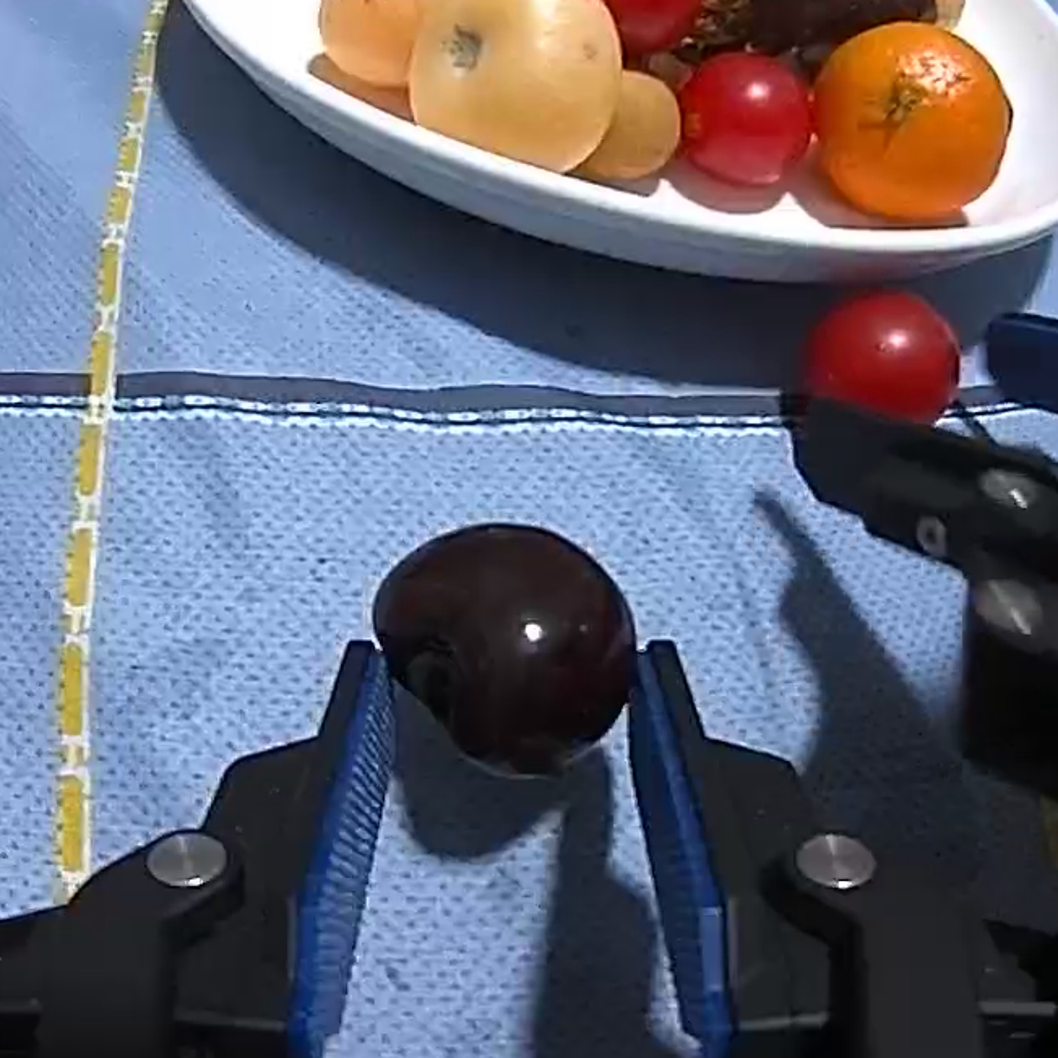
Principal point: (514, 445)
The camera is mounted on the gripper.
Question: Provide the 3D position vector of the dark plum in the camera's frame, axes x right, y up, z backward, in centimeters.
Answer: [0.0, -2.4, -10.8]

